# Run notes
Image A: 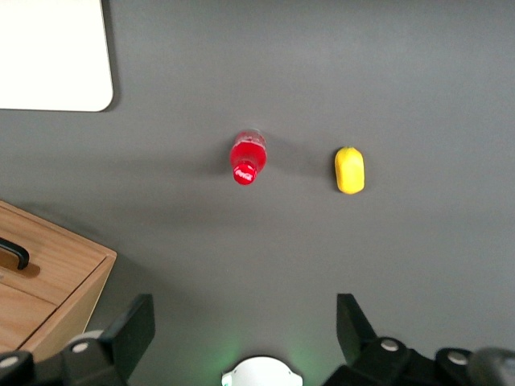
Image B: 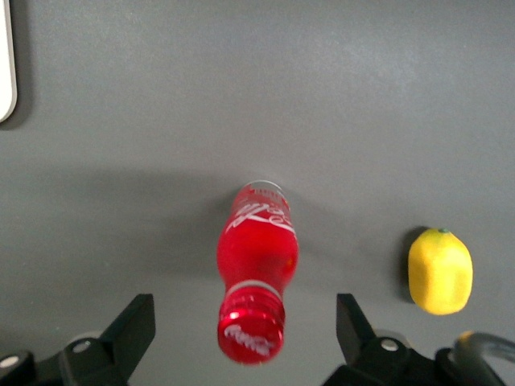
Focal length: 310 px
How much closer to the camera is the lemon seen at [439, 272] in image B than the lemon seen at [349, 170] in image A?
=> 24.2 centimeters.
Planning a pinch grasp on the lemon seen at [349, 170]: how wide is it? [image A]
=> Around 4.8 centimeters.
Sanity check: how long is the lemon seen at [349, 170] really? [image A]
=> Around 7.8 centimeters.
